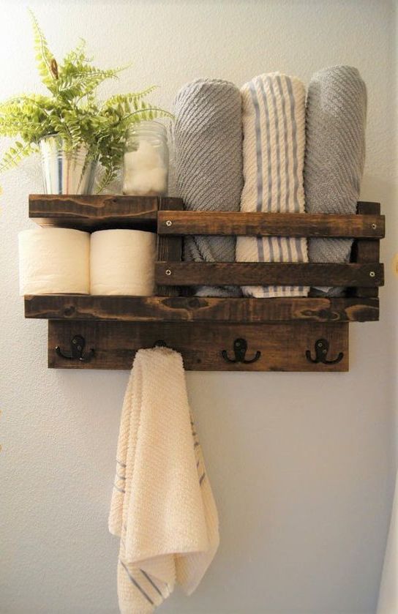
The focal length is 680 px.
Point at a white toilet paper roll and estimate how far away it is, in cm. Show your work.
Position in the image: (54, 261)
Opposite edges: (19, 257), (89, 265)
Apparent size = sqrt((89 - 19)^2 + (265 - 257)^2) = 70 px
Physical size ≈ 11.2 cm
Depth = focal length * physical size / apparent size = 680 * 11.2 / 70 = 108.8 cm
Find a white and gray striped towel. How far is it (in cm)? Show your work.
Position in the image: (273, 169)
Opposite edges: (271, 296), (273, 72)
Apparent size = sqrt((273 - 271)^2 + (296 - 72)^2) = 224 px
Physical size ≈ 35.6 cm
Depth = focal length * physical size / apparent size = 680 * 35.6 / 224 = 108.1 cm
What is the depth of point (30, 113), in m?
1.061
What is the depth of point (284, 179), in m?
1.086
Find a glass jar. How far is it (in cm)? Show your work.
Position in the image: (146, 160)
Opposite edges: (143, 195), (148, 121)
Apparent size = sqrt((148 - 143)^2 + (195 - 121)^2) = 74 px
Physical size ≈ 12.1 cm
Depth = focal length * physical size / apparent size = 680 * 12.1 / 74 = 111.2 cm
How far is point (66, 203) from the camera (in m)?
1.076
